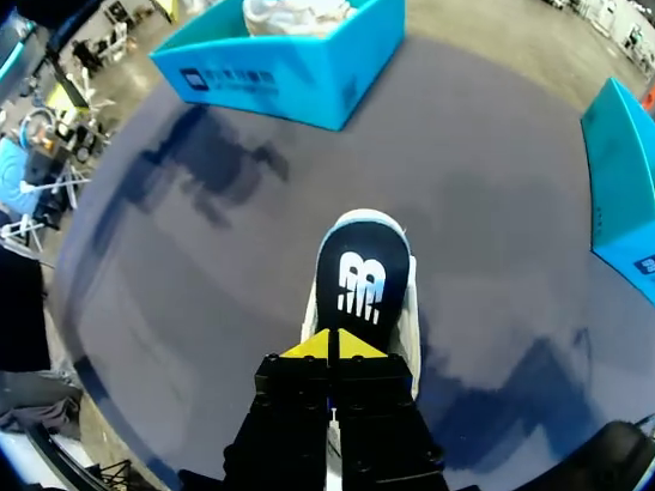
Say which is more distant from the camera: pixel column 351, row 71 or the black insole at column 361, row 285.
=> That would be pixel column 351, row 71.
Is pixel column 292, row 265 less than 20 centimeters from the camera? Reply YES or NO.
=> NO
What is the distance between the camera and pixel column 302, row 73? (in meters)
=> Looks like 0.228 meters.
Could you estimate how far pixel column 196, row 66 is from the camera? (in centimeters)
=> Close to 27.1 centimeters.
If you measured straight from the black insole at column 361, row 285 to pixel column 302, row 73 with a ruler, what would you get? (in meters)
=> About 0.230 meters apart.
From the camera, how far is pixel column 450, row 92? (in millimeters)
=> I'd estimate 305 millimeters.
